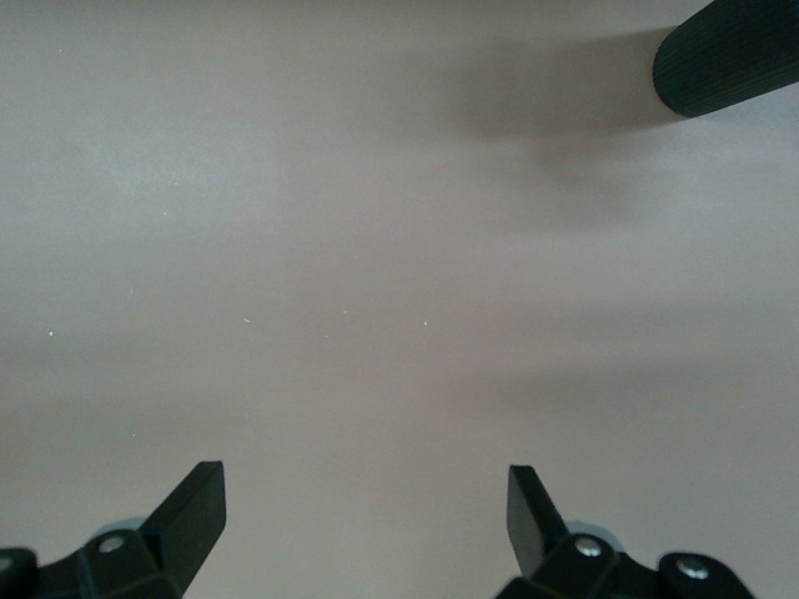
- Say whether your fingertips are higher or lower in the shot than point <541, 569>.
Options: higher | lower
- higher
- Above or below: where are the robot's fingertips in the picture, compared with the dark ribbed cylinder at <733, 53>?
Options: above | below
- below
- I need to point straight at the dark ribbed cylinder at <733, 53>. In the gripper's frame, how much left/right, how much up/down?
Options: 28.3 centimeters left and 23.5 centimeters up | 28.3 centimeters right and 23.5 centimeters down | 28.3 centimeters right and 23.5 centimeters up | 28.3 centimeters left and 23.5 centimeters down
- 28.3 centimeters right and 23.5 centimeters up
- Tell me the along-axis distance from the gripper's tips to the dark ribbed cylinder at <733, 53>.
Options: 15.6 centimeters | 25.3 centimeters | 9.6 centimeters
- 25.3 centimeters
